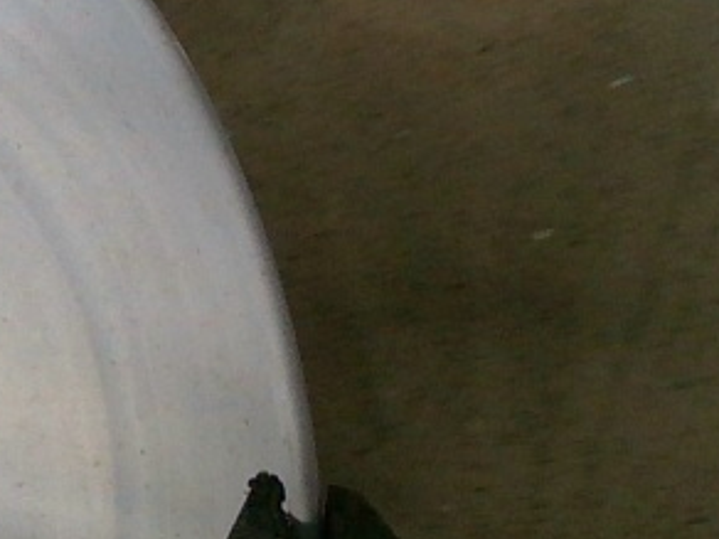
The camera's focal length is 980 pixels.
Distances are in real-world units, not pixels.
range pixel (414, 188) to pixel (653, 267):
7.7 cm
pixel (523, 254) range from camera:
31.7 cm
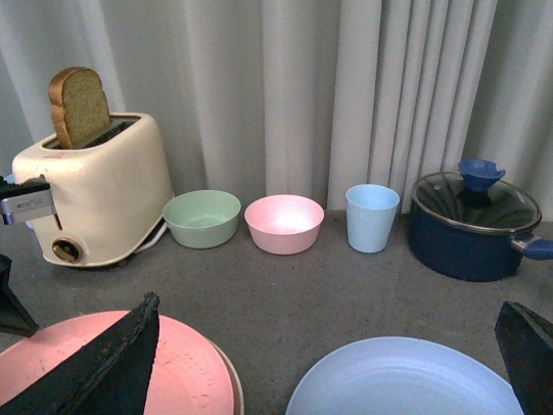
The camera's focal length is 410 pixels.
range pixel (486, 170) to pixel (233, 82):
38.4 cm
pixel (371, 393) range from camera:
38.1 cm
